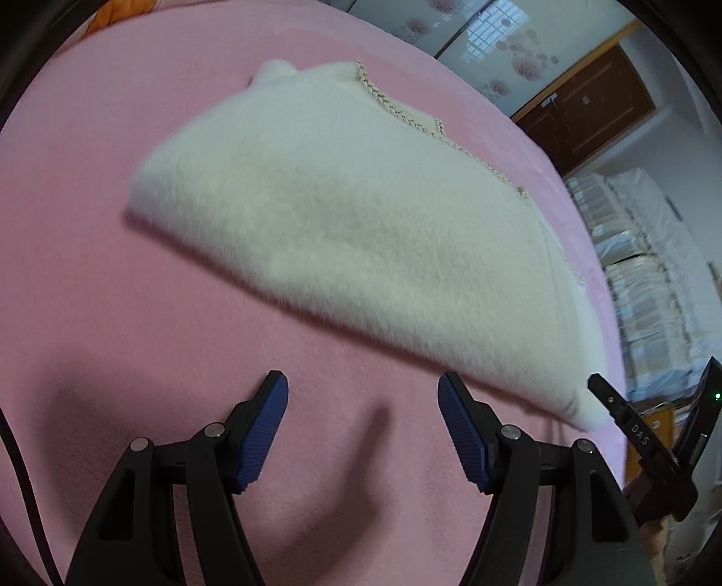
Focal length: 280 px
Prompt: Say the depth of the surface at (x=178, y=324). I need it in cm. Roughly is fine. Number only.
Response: 12

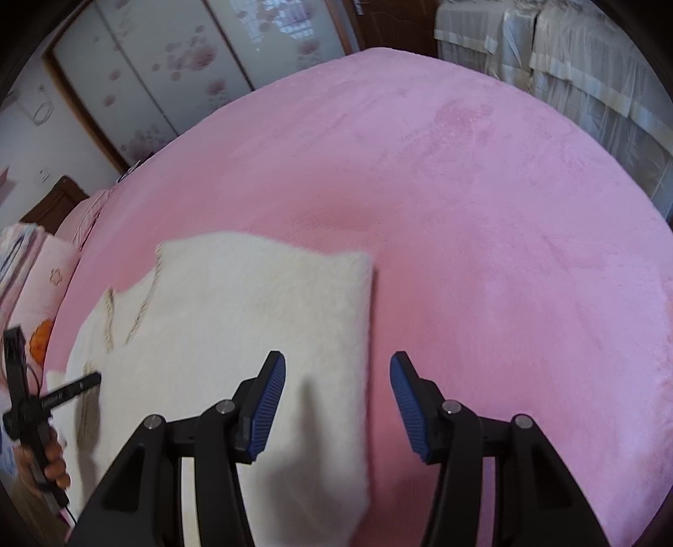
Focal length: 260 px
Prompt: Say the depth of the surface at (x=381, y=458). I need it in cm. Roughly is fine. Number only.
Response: 12

